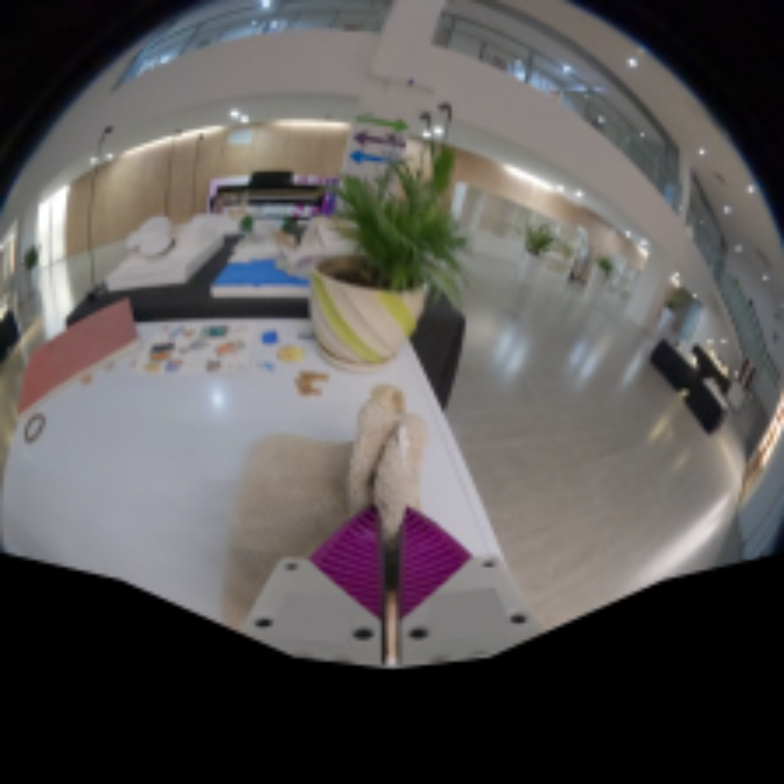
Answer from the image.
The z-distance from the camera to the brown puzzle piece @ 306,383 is 43.6cm.
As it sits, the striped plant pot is 14.5cm tall.
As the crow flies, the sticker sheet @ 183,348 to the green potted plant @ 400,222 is 40.5cm.
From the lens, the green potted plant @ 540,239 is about 411.7cm away.
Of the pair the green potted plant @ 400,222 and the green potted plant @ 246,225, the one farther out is the green potted plant @ 246,225.
